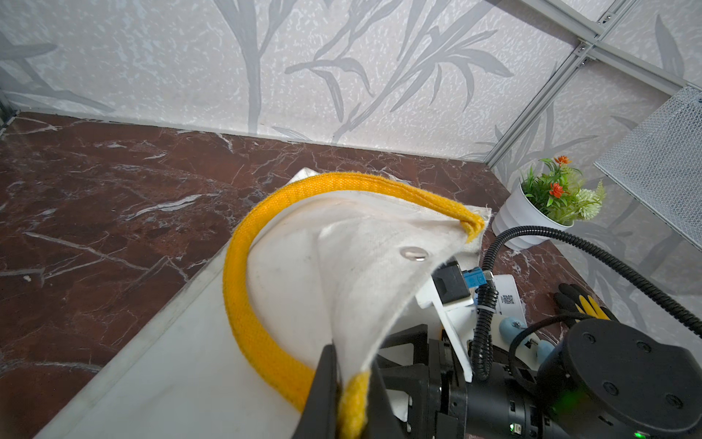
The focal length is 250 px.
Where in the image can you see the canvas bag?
(342, 246)

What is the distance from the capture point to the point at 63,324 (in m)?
0.252

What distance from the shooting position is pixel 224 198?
1.357 ft

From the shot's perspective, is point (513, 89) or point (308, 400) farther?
point (513, 89)

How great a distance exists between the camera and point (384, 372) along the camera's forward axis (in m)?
0.193

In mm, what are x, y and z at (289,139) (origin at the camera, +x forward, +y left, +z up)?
(580, 143, 172)

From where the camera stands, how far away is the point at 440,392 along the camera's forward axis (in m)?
0.183

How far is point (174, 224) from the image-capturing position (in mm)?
356

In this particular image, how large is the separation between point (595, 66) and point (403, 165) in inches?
22.06

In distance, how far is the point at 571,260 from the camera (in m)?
0.692

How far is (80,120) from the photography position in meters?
0.414

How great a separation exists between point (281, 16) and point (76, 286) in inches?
18.72

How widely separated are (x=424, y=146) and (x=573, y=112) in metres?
0.414

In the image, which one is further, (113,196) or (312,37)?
(312,37)

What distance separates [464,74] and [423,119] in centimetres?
13.7

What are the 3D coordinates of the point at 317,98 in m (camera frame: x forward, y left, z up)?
(0.560, 0.072, 0.256)

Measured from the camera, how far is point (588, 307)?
1.663ft
